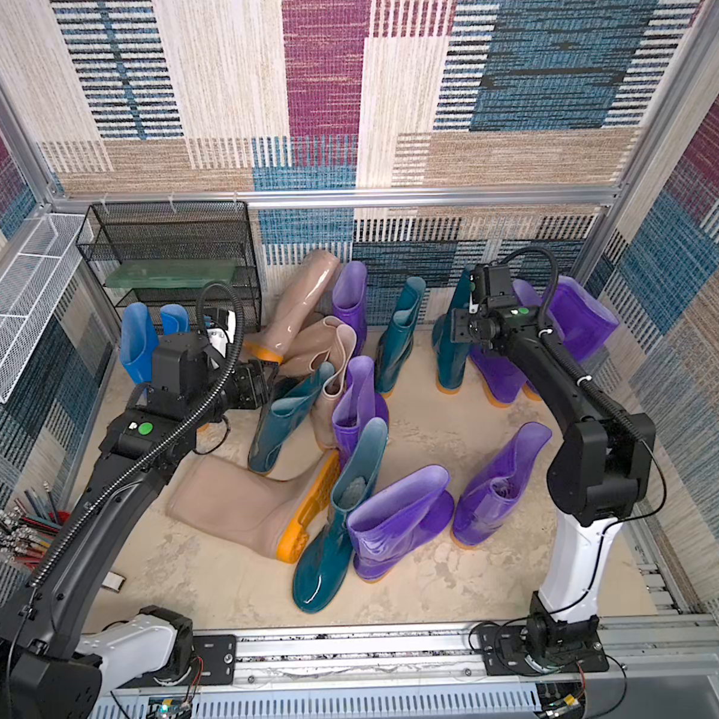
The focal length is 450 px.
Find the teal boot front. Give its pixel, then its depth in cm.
(323, 567), 79.2 cm
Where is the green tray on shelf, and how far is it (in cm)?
(127, 274), 100.5 cm
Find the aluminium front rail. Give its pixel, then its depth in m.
(712, 671), 0.737 m
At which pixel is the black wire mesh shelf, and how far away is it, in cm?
(199, 257), 109.7 cm
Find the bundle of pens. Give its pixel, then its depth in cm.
(12, 529), 72.7 cm
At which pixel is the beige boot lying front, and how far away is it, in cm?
(262, 516), 86.1 cm
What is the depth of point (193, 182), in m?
0.940
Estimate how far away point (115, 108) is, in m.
0.826
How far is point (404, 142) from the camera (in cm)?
88.9
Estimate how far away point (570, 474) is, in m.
0.544
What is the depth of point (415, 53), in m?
0.764
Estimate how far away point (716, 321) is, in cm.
75.4
